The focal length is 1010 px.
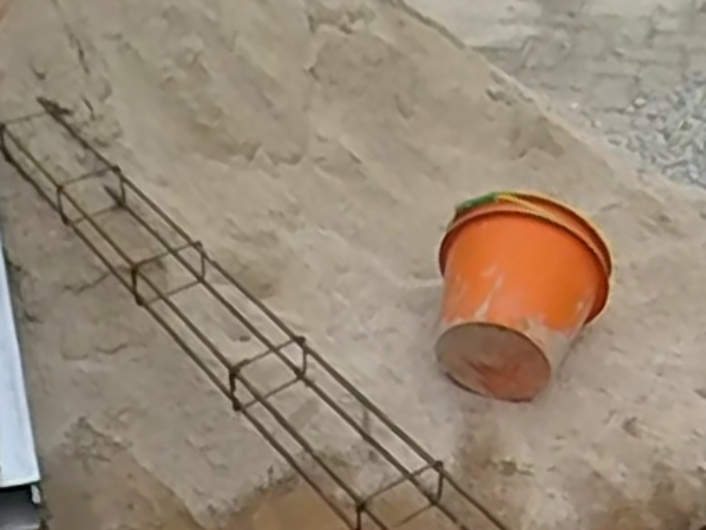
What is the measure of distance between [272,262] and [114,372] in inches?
14.33

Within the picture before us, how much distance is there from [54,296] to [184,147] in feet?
1.276

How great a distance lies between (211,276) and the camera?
56.55 inches

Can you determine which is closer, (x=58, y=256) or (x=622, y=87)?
(x=58, y=256)

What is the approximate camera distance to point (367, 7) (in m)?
2.137

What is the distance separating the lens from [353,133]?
2021mm

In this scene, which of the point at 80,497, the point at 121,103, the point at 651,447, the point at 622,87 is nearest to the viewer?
the point at 80,497

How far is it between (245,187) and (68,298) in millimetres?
386

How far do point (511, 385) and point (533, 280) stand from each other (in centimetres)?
18.0

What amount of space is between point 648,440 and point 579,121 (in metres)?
1.068

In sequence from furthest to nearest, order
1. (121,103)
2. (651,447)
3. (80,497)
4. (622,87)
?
(622,87)
(121,103)
(651,447)
(80,497)

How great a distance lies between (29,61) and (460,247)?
84.2cm

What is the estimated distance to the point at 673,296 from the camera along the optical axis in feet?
5.863

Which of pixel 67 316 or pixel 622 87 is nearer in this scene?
pixel 67 316

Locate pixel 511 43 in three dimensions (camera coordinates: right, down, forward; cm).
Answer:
(42.7, -59.6, 275.0)

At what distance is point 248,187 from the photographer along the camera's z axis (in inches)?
70.61

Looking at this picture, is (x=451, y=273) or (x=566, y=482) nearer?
(x=566, y=482)

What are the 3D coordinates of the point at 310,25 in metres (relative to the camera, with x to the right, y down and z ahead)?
(-0.085, -0.478, 2.032)

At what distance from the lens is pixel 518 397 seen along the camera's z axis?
1563 millimetres

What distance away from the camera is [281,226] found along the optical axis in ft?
5.912

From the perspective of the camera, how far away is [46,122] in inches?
66.85

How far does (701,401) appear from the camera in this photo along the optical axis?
157.3cm

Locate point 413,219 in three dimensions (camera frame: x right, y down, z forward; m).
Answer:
(0.116, -0.088, 1.955)
